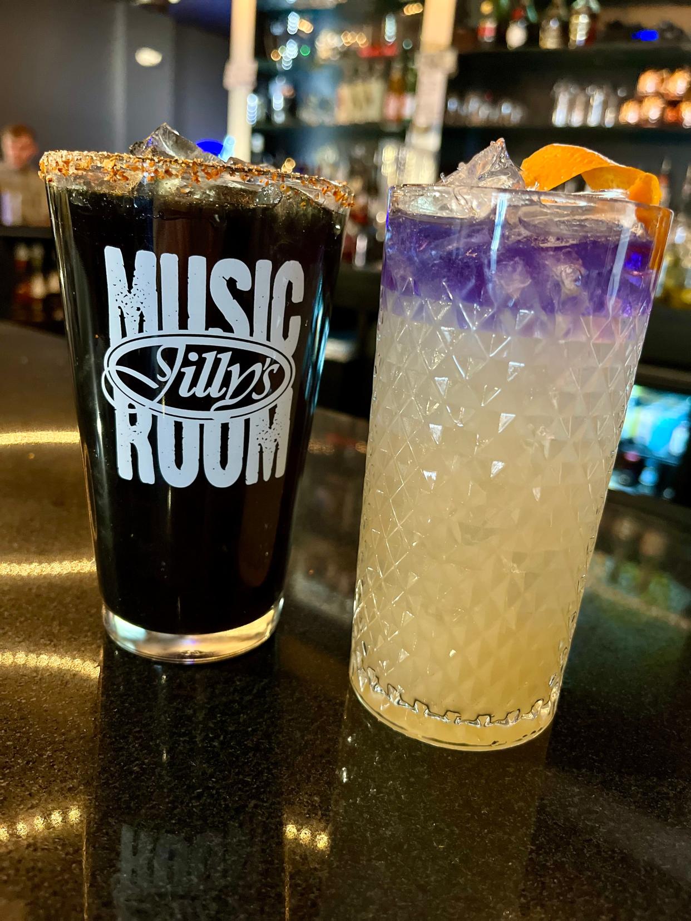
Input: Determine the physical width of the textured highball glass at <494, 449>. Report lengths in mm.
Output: 69 mm.
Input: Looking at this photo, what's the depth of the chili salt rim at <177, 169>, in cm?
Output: 27.8 cm.
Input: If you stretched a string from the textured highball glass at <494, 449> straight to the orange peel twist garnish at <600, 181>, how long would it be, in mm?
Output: 88 mm.
